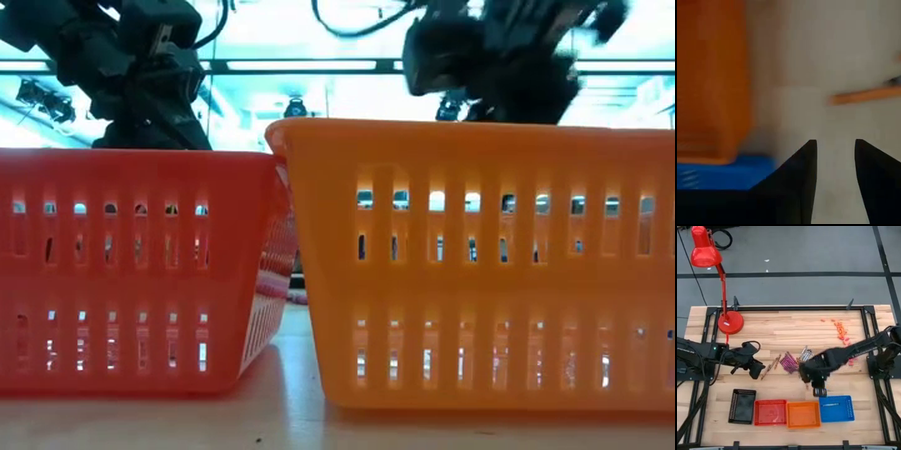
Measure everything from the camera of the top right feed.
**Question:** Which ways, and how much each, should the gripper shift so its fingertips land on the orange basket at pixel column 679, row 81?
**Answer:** Left: 15.3 cm; up: 1.4 cm; forward: 11.0 cm

